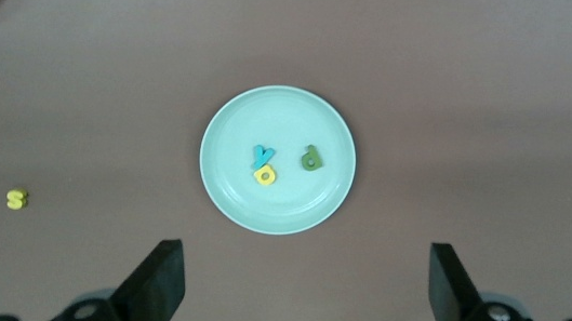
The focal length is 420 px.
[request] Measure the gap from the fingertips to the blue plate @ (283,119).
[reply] ~38.9 cm
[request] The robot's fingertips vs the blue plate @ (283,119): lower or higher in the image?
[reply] lower
